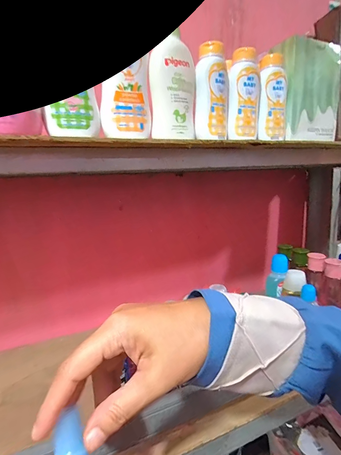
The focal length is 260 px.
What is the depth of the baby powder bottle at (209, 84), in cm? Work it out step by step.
Edges: (212, 40), (211, 140)
Actual size ≈ 13.5 cm
Apparent size = √((212 - 211)² + (140 - 40)²) = 100 px
Depth = focal length × actual size / apparent size = 260 × 13.5 / 100 = 35.1 cm
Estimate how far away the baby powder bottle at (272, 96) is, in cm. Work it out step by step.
Edges: (273, 53), (272, 140)
Actual size ≈ 12.9 cm
Apparent size = √((273 - 272)² + (140 - 53)²) = 87 px
Depth = focal length × actual size / apparent size = 260 × 12.9 / 87 = 38.6 cm
